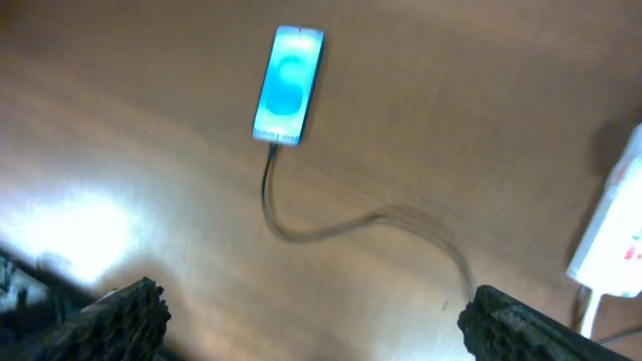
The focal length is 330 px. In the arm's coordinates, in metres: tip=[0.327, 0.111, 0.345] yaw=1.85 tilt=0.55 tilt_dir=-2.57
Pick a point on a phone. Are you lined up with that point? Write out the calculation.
Phone: at (295, 55)
Going straight down, the gripper lands at: (364, 229)
Gap right in the image: about -0.099 m
Gap up in the image: about 0.253 m
Image right, in the arm's axes = (cos(yaw), sin(yaw)) = (cos(1.85), sin(1.85)) = (-0.276, 0.961)
Image up, in the arm's axes = (-sin(yaw), cos(yaw)) = (-0.961, -0.276)
Move = gap right * image right + gap up * image up = -0.099 * (-0.276, 0.961) + 0.253 * (-0.961, -0.276) = (-0.216, -0.165) m
New position = tip + move = (0.327, 0.111) + (-0.216, -0.165) = (0.111, -0.054) m
Length of the move = sqrt((-0.216)^2 + (-0.165)^2) = 0.272 m
Lined up (within 0.02 m)? 0.272 >= 0.02, so no
